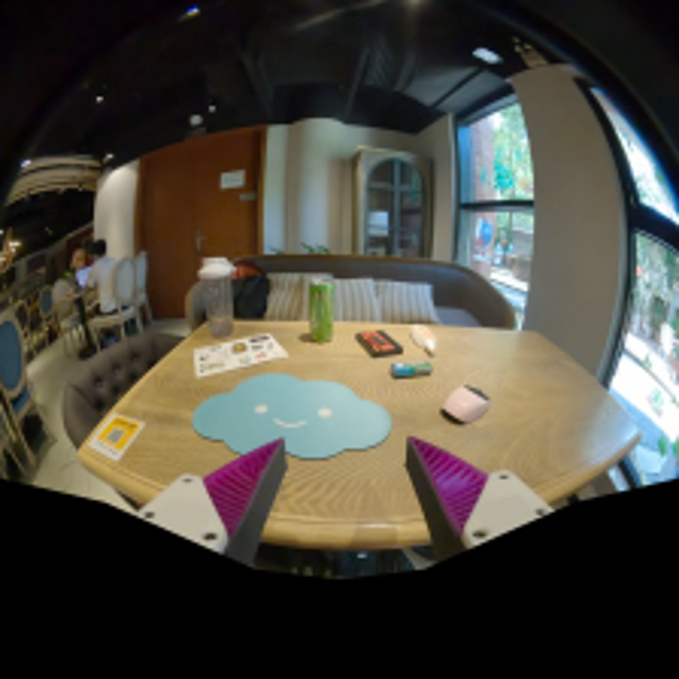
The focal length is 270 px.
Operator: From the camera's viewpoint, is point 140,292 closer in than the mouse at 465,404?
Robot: Nope
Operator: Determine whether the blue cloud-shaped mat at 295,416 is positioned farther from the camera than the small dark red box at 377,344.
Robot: Nope
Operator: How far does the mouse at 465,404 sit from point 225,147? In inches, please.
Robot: 142.3 inches
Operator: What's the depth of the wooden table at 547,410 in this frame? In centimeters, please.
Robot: 38.7 centimeters
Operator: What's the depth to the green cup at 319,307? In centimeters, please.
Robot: 63.4 centimeters
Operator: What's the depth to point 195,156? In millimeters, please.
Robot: 2386 millimeters
